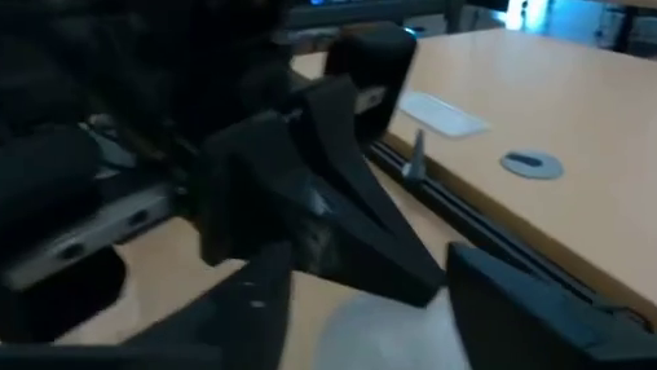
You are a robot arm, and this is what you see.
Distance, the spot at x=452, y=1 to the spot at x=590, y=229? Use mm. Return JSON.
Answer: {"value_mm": 2211}
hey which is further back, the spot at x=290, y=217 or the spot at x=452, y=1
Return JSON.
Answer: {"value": "spot at x=452, y=1"}
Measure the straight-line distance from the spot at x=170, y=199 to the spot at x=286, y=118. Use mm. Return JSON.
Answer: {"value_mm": 48}
